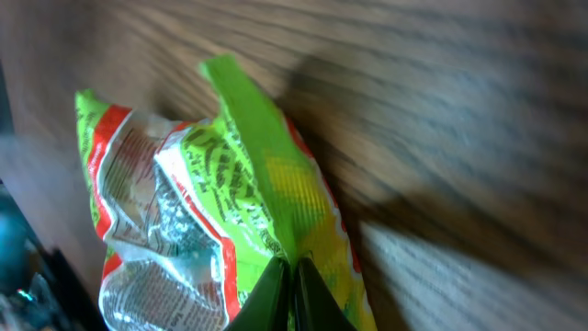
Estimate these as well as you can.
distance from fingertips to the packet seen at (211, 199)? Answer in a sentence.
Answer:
I estimate 3.9 centimetres.
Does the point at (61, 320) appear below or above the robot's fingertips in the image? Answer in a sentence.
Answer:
The point at (61, 320) appears below the robot's fingertips in the image.
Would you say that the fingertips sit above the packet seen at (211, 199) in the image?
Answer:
No.
